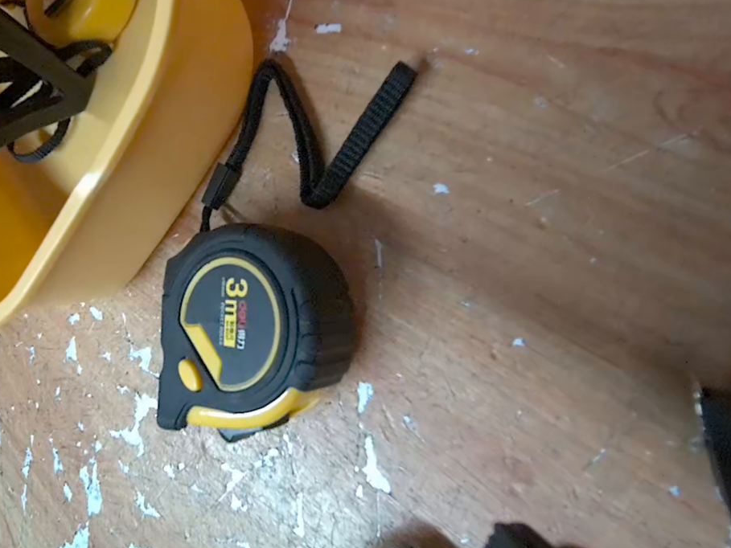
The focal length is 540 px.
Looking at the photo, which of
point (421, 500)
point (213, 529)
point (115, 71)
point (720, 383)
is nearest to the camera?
point (720, 383)

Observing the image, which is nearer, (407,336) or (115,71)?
(407,336)

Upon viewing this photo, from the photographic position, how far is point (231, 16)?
0.177 m

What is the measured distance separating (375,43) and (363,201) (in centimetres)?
5.0

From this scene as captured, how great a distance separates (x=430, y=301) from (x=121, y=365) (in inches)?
5.35

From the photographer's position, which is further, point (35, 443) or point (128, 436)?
point (35, 443)

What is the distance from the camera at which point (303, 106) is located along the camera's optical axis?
195 mm

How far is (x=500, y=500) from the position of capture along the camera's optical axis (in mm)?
169

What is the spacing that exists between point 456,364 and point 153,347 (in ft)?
0.401

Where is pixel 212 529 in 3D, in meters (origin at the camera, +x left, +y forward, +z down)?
(0.059, 0.202, 0.091)

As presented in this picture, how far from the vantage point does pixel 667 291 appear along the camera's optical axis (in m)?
0.158

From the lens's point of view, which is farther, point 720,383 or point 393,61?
point 393,61

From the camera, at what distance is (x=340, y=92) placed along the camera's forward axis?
19.0 cm

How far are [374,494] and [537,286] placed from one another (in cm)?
7.8

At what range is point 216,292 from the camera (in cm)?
16.4

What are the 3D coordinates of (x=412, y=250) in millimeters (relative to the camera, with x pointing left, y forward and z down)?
(-13, 180, -7)

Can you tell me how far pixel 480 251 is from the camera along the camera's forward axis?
173mm

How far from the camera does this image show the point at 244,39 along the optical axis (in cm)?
18.6

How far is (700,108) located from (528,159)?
3.8 centimetres

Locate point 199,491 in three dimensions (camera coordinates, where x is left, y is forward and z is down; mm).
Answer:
(66, 205, 79)

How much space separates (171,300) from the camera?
172 millimetres

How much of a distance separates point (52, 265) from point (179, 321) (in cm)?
4.5

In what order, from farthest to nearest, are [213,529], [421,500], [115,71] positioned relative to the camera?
[115,71], [213,529], [421,500]
